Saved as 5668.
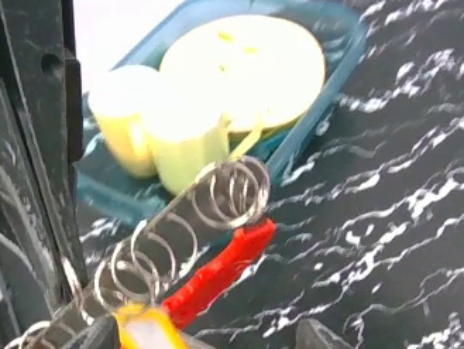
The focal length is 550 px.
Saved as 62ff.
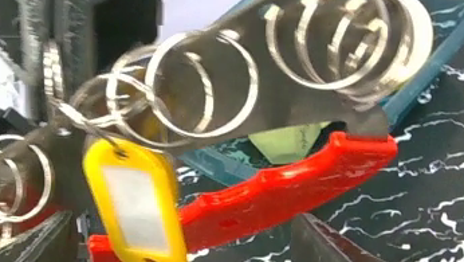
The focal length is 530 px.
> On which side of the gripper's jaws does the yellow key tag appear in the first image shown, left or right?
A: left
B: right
A: left
